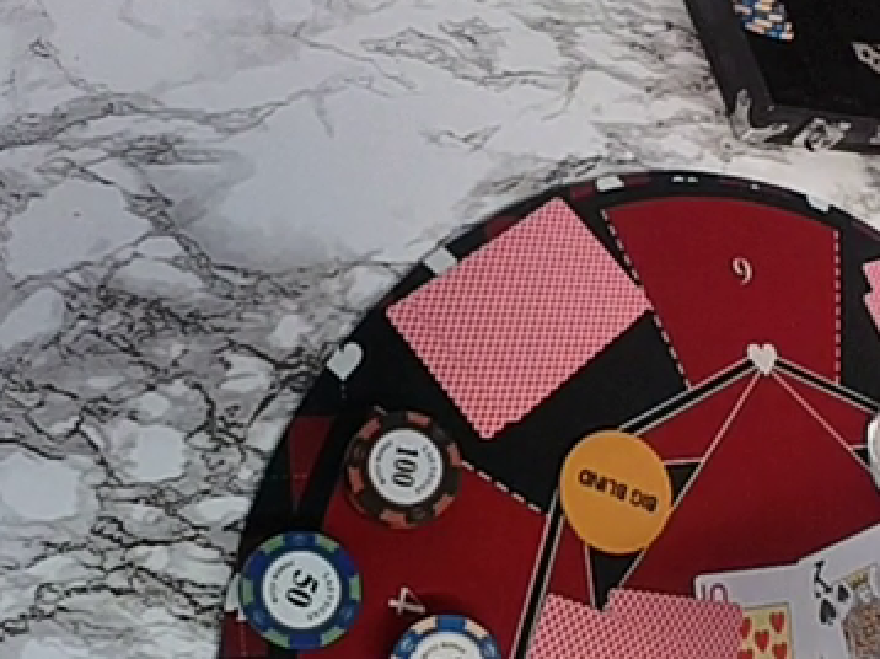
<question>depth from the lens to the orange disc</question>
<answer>31.9 centimeters</answer>
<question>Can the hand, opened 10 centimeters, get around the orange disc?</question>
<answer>yep</answer>
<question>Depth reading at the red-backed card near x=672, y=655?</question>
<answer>30.7 centimeters</answer>
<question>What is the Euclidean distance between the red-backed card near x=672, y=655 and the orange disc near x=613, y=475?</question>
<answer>7.6 centimeters</answer>
